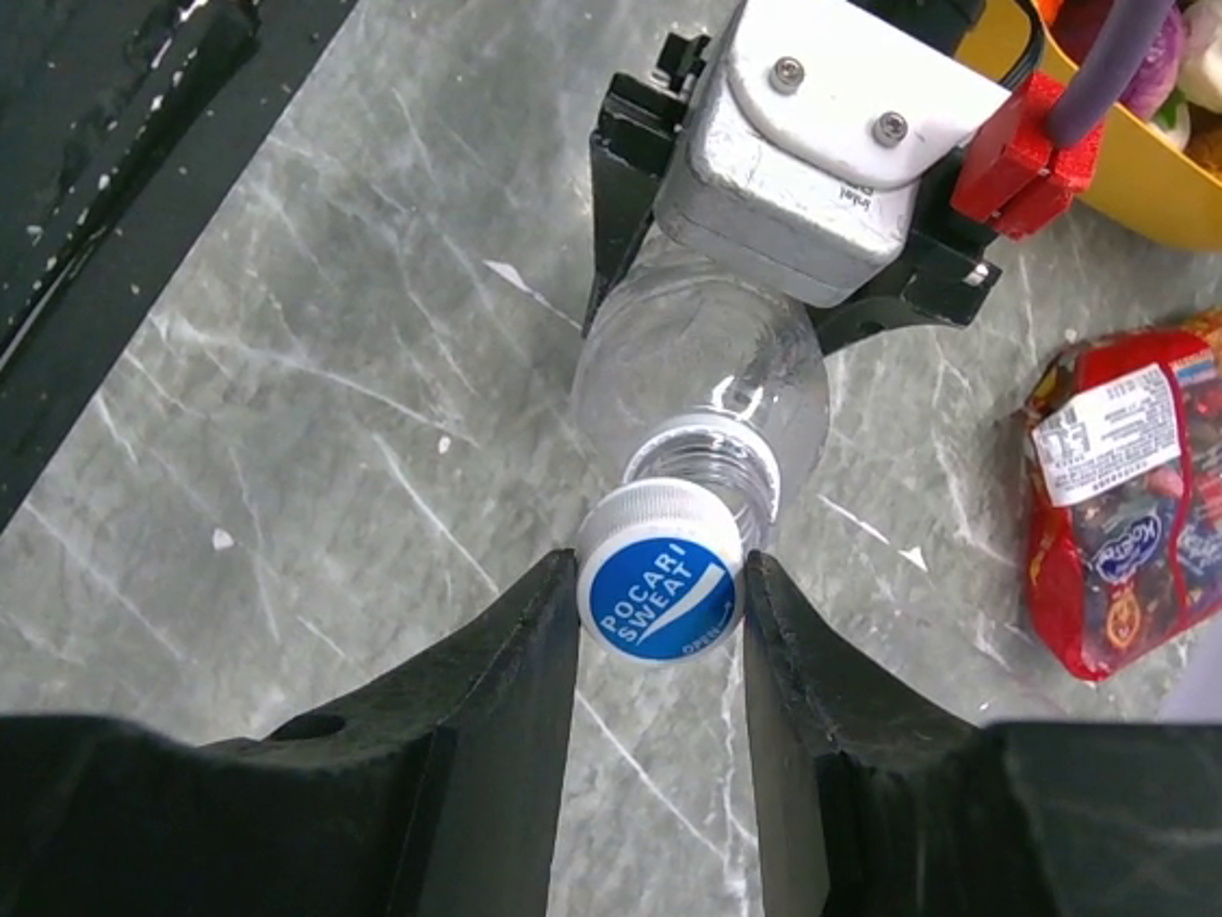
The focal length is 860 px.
Compared to 5 centimeters, is the cap wider? Yes or no?
Answer: no
Which is closer: the bottle, the red snack packet?
Answer: the bottle
Depth to the cap, please. (Unit: cm)
Answer: ~13.6 centimeters
